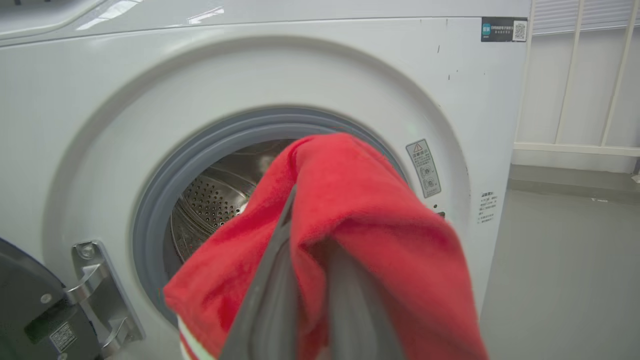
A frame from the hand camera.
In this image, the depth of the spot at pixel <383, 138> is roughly 287mm.
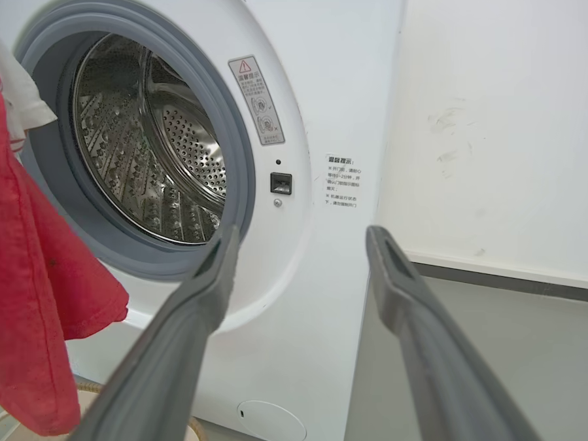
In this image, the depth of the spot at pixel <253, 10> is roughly 252mm.
